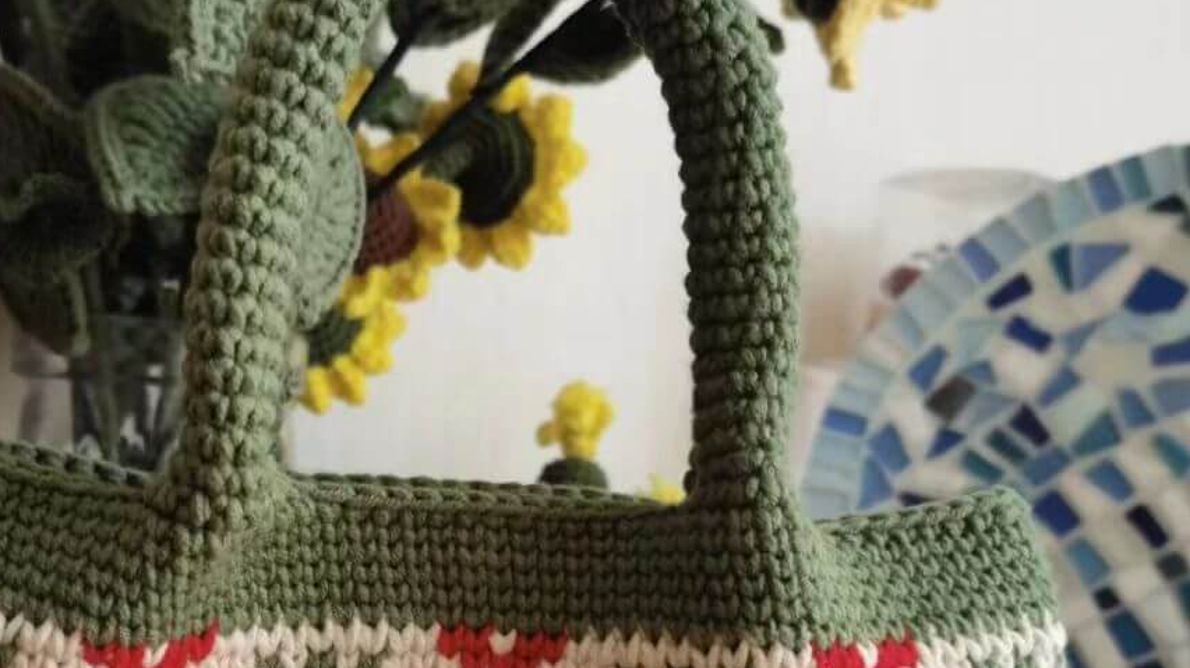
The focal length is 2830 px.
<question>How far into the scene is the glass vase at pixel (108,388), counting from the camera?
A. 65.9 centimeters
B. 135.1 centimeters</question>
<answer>A</answer>
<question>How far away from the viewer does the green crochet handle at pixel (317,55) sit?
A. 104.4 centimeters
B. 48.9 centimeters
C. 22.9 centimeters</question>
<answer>B</answer>
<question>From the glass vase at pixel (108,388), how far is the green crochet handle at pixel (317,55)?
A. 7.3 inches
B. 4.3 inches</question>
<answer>A</answer>
